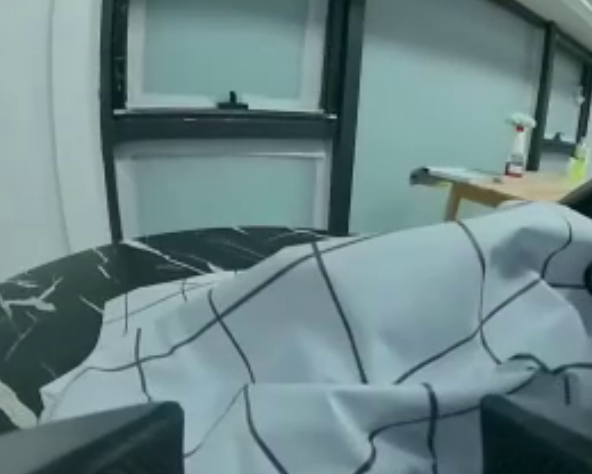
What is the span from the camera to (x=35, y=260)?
812 mm

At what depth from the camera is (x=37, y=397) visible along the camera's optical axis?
246 mm

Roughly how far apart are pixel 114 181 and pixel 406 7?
1.409m

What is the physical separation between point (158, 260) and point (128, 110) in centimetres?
76.4

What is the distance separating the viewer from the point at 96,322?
0.360m

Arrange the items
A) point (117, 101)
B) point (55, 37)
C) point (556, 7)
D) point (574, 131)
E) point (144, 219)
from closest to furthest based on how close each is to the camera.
point (55, 37) < point (117, 101) < point (144, 219) < point (556, 7) < point (574, 131)

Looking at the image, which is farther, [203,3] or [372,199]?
[372,199]

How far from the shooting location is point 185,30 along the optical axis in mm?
1064

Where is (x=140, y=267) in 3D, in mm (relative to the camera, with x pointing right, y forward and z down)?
(-231, 493, 45)

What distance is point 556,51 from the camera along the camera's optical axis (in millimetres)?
1902

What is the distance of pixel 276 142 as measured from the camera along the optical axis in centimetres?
131.9

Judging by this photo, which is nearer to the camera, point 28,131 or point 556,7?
point 28,131

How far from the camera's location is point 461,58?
61.23 inches

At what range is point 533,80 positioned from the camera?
1.885 meters

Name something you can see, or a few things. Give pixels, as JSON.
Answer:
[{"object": "dark-framed window", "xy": [231, 30]}]

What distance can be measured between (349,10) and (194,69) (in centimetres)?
62.4

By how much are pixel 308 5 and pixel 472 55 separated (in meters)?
0.992

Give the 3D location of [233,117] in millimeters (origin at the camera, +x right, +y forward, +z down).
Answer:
(-227, 1183, -423)
